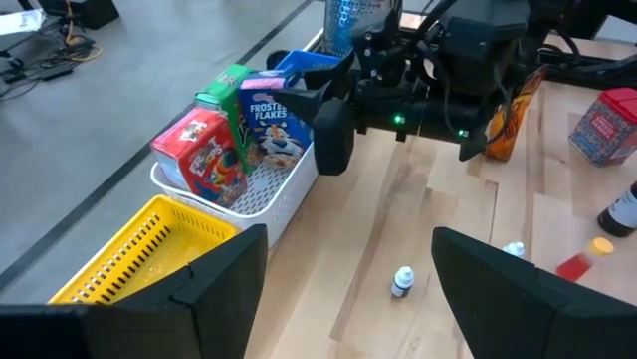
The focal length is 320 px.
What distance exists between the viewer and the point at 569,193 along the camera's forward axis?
1.354 feet

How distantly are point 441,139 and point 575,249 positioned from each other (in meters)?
0.218

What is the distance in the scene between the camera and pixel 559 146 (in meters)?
0.466

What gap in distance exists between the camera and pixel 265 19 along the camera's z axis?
2.672m

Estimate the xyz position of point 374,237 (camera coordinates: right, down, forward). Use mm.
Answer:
(63, 65, 383)

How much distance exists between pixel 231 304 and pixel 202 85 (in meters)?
2.270

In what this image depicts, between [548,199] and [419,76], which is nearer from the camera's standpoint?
[419,76]

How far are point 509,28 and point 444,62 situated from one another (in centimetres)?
4.9

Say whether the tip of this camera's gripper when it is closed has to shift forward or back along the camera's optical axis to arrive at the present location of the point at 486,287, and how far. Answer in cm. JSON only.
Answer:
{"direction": "back", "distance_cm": 3.2}

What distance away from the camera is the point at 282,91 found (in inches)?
13.35

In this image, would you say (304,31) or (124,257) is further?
(304,31)

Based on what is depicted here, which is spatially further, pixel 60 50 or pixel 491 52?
pixel 60 50

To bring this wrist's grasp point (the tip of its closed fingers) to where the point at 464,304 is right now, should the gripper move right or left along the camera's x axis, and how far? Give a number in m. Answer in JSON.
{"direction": "right", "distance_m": 0.029}

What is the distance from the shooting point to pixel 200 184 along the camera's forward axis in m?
0.343

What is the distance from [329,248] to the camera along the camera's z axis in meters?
0.376

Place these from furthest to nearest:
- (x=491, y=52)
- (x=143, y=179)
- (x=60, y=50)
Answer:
(x=60, y=50) > (x=143, y=179) > (x=491, y=52)

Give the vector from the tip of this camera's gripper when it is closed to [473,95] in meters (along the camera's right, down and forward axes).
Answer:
(0.118, -0.093, 0.161)

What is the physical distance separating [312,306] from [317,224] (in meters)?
0.100

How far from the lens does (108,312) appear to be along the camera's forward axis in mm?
39

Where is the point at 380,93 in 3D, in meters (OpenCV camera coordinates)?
(0.055, -0.083, 0.298)

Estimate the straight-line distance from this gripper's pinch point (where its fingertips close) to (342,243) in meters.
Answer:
0.276

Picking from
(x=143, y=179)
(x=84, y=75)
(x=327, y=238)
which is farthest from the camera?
(x=84, y=75)

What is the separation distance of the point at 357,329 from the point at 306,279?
0.075m

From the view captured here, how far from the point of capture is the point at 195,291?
0.063m

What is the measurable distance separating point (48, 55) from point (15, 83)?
0.334 m

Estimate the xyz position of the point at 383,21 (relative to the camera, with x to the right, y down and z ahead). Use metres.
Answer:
(0.051, -0.131, 0.261)

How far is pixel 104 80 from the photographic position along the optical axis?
2200 mm
